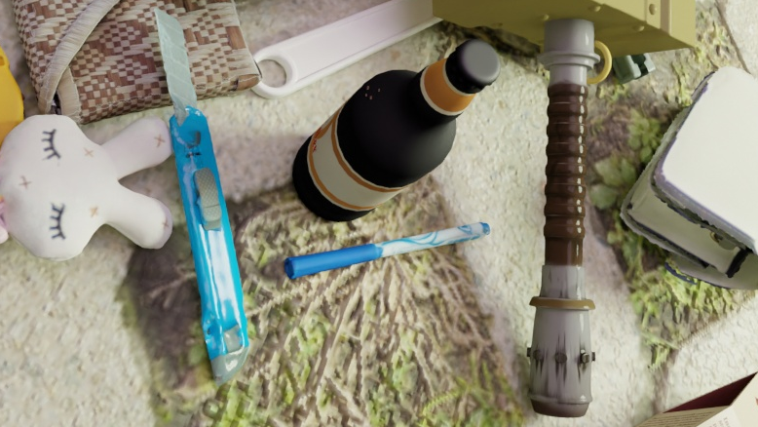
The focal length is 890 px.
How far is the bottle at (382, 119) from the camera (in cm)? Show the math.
Edge pixels: (312, 212), (487, 43)
Actual span across the view: about 13.1 cm
Apparent span = sqrt((487 - 312)^2 + (212 - 43)^2) = 243 px
Distance = focal length * actual span / apparent span = 890 * 13.1 / 243 = 48.0 cm
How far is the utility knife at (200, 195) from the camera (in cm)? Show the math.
Edge pixels: (174, 16), (234, 376)
Actual span across the view: about 19.9 cm
Apparent span = sqrt((234 - 174)^2 + (376 - 16)^2) = 365 px
Distance = focal length * actual span / apparent span = 890 * 19.9 / 365 = 48.5 cm
